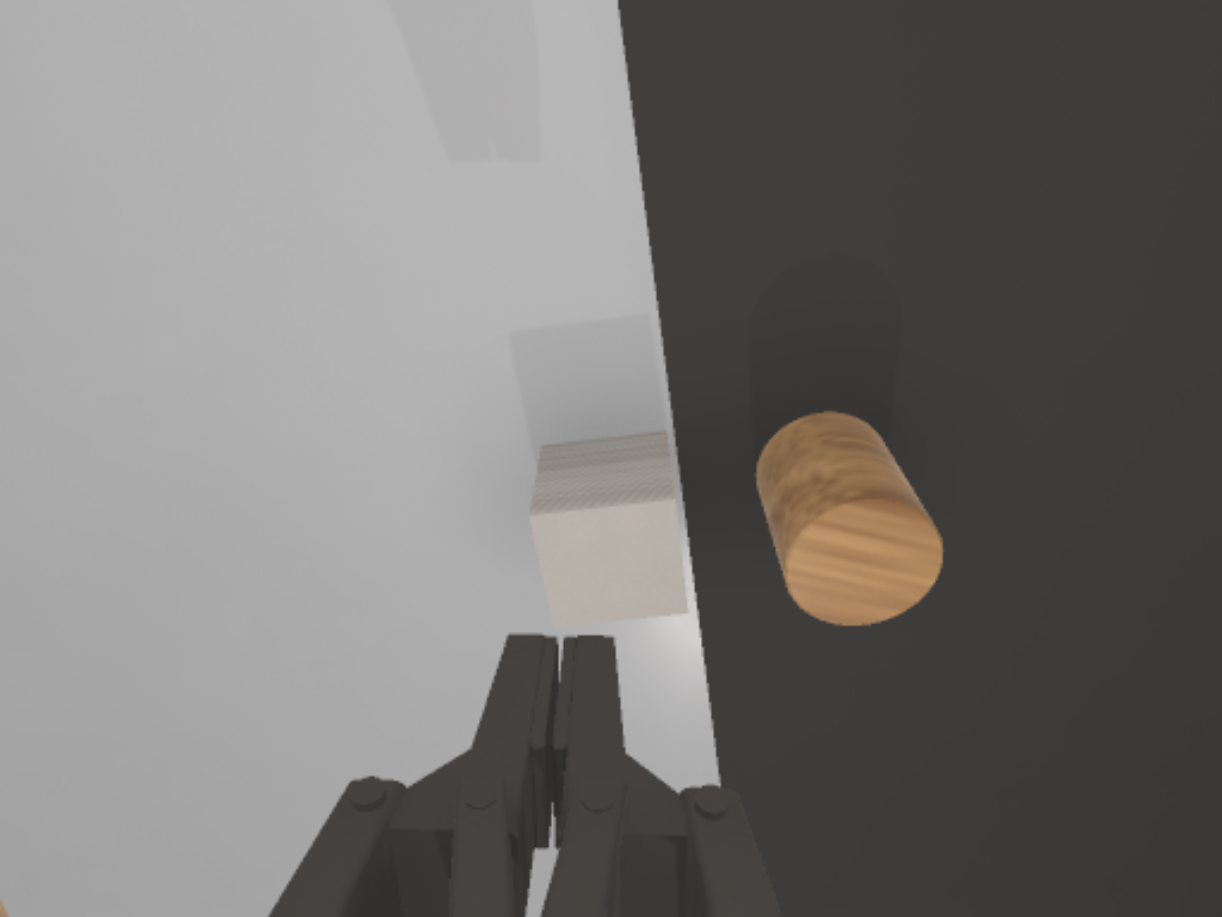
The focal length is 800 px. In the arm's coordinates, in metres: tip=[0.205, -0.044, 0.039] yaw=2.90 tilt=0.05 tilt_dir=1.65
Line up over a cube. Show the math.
Cube: at (609, 528)
Where the gripper would land: (575, 522)
Error right in the picture: about 0.009 m
Error up in the picture: about -0.002 m
Picture right, in the arm's axes = (cos(yaw), sin(yaw)) = (cos(2.90), sin(2.90)) = (-0.971, 0.239)
Picture up, in the arm's axes = (-sin(yaw), cos(yaw)) = (-0.239, -0.971)
Move = error right * picture right + error up * picture up = 0.009 * (-0.971, 0.239) + (-0.002) * (-0.239, -0.971) = (-0.008, 0.004) m
Target = tip + move = (0.205, -0.044) + (-0.008, 0.004) = (0.197, -0.040) m
Length of the move = sqrt((-0.008)^2 + 0.004^2) = 0.009 m
Lined up before moving (within 0.02 m)? 0.009 < 0.02, so yes
